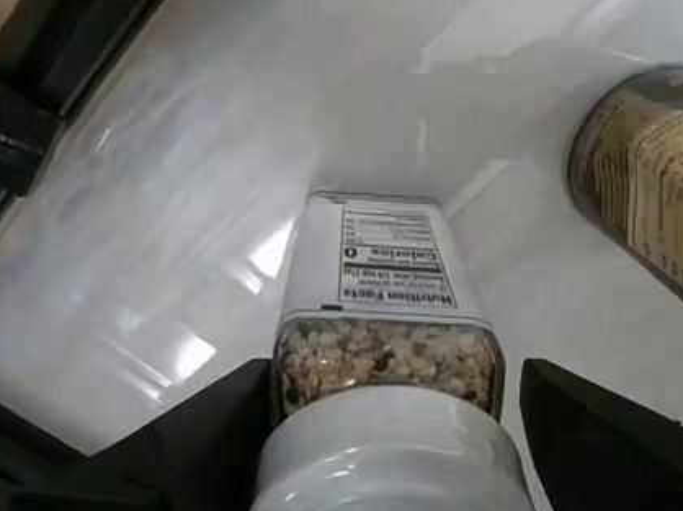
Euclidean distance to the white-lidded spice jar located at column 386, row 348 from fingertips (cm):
3.0
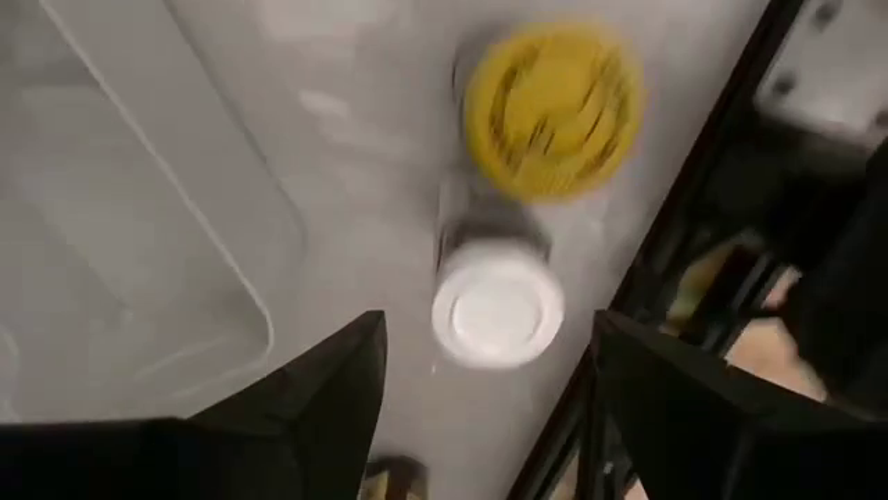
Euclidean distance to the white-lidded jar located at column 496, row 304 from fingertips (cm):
4.0
